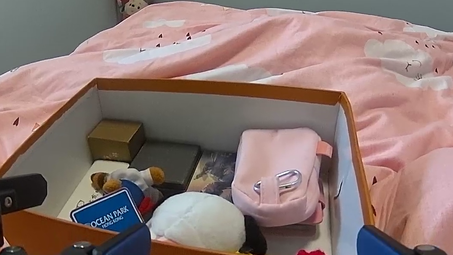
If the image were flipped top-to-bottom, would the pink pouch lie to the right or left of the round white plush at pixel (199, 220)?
right
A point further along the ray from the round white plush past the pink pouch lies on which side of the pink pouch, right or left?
right
